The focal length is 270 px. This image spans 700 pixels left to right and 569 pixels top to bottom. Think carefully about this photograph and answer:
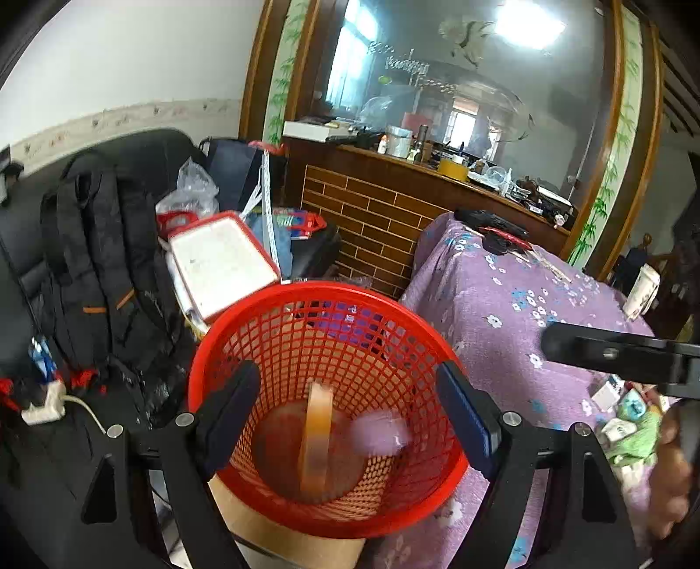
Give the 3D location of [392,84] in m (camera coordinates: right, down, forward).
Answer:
(0.173, -0.824, 0.879)

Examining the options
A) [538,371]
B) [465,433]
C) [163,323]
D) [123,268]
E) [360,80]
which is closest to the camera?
[465,433]

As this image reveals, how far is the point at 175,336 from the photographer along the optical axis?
0.521 meters

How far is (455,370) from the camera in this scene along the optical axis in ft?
0.332

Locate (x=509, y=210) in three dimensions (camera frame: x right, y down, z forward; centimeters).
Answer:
(55.1, -25.9, 79.3)

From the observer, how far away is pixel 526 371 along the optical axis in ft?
0.855

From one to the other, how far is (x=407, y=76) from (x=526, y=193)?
25.80 inches

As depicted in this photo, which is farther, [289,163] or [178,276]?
[289,163]

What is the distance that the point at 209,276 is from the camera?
581mm

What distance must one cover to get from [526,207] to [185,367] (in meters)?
1.126

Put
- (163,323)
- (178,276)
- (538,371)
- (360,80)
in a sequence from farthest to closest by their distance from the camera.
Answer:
1. (360,80)
2. (178,276)
3. (163,323)
4. (538,371)

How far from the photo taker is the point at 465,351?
0.918 feet

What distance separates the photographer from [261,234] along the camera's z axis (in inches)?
30.43

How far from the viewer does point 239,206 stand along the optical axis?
848 millimetres

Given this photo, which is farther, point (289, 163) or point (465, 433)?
point (289, 163)

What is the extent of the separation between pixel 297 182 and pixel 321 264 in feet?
1.304

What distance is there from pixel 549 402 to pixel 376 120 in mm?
1118

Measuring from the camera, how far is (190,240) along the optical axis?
0.628 metres

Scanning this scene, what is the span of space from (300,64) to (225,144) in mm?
454

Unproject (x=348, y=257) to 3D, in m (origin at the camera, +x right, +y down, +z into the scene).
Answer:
(-0.007, -0.112, 1.120)

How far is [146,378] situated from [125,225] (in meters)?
0.328

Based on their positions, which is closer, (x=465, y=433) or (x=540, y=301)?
(x=465, y=433)

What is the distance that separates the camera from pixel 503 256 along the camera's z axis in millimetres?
553
